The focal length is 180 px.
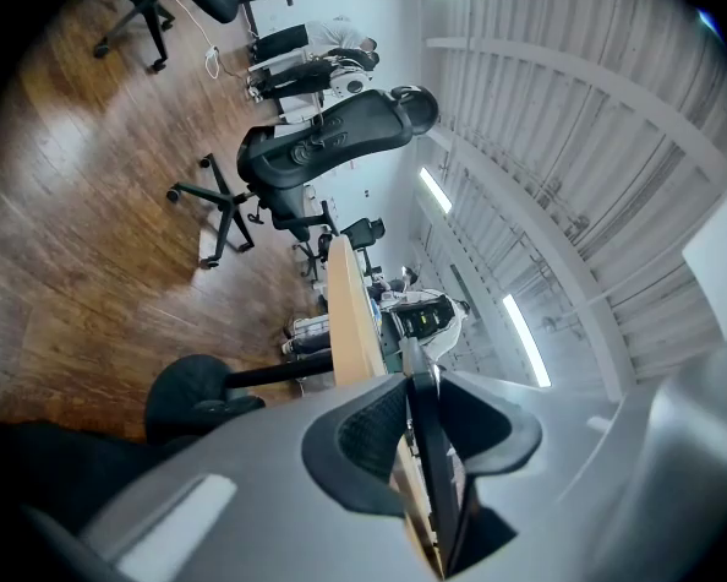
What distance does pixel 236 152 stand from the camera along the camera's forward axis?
117.3 centimetres

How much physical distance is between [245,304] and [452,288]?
13.648 feet

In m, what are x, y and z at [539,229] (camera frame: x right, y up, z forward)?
(1.831, 0.639, 1.410)

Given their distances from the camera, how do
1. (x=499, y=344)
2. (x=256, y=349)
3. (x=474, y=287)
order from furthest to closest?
1. (x=474, y=287)
2. (x=499, y=344)
3. (x=256, y=349)

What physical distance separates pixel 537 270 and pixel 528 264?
0.599 ft

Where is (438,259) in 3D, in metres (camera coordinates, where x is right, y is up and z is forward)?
(1.891, 0.802, 4.386)

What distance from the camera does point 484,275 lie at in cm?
309.1

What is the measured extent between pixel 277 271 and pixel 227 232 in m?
0.791

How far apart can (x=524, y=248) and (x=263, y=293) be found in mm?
3065

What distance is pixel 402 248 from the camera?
5.328 metres

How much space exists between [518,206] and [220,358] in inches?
113.53

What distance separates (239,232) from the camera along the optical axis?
1144mm

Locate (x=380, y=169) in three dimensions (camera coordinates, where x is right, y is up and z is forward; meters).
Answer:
(0.340, 2.681, 3.620)

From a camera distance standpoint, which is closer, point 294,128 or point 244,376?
point 294,128

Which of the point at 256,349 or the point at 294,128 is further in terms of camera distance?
the point at 256,349

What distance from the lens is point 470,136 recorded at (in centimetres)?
214.4

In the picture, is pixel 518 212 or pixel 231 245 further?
pixel 518 212

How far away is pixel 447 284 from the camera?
13.992 feet

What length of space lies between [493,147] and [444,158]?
53.55 inches

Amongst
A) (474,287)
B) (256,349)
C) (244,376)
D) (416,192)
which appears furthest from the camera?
(416,192)

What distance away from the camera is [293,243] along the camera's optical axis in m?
2.184

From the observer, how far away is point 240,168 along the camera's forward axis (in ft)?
1.982

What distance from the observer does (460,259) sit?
352.8 centimetres
